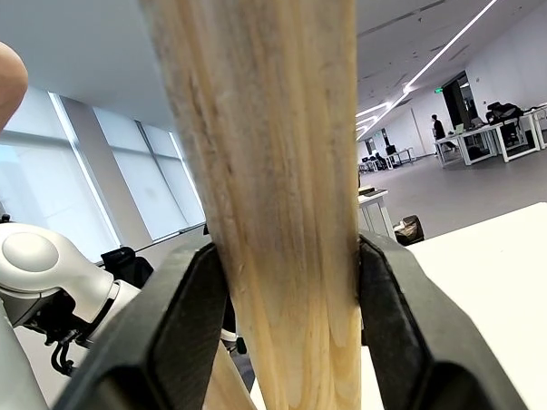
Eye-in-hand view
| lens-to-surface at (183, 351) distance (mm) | 62 |
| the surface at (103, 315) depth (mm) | 312 |
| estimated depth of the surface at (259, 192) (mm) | 71 |
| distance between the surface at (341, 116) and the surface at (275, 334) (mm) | 72 |
